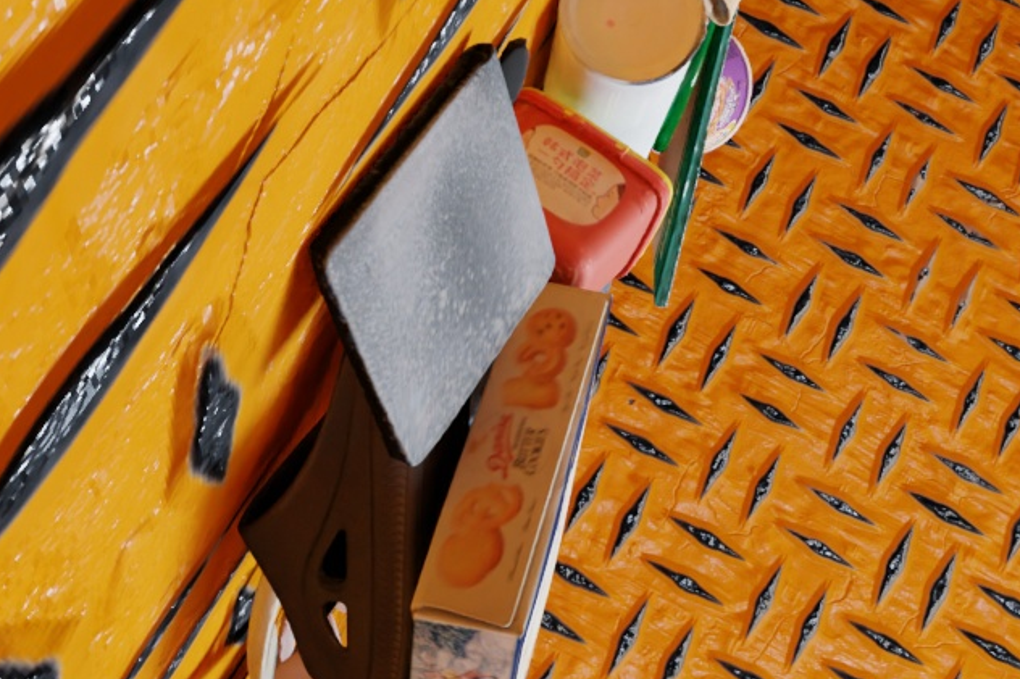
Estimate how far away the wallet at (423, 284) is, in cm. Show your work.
Opposite edges: (518, 58), (407, 464)
Actual span ≈ 14.6 cm
Apparent span = √((518 − 407)² + (464 − 58)²) = 421 px
Focal length ≈ 1480 px
Distance from the camera = focal length × actual span / apparent span = 1480 × 14.6 / 421 = 51.3 cm
